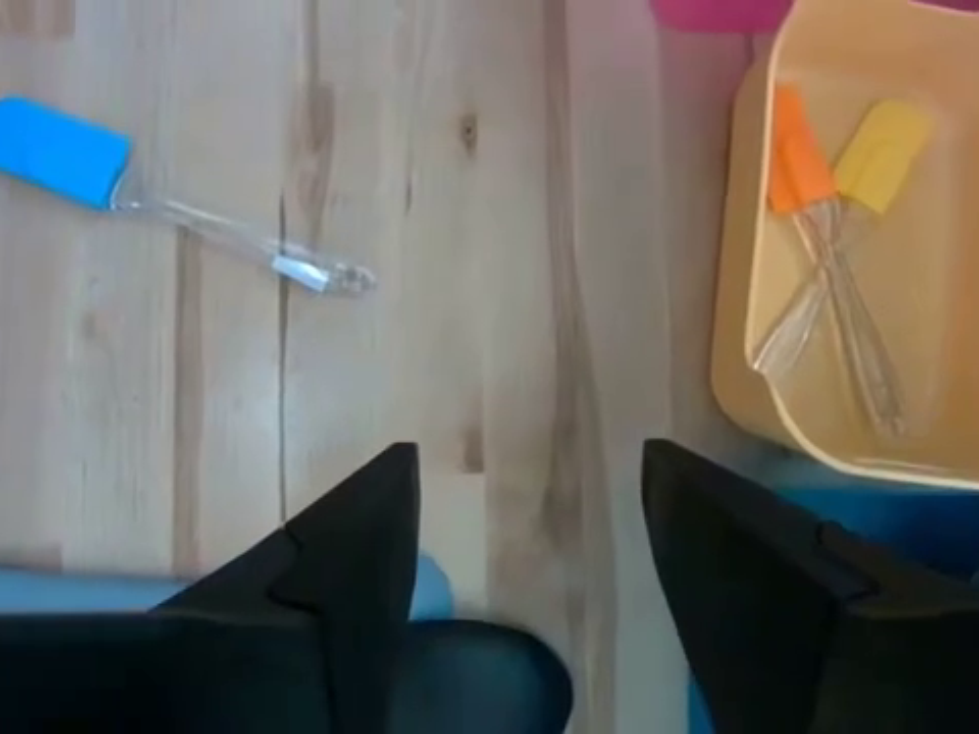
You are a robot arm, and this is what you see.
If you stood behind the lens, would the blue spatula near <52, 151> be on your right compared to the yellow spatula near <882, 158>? No
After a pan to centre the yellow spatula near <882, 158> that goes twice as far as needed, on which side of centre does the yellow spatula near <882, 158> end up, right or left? Left
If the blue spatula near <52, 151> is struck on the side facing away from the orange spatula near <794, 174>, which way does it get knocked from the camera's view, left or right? Right
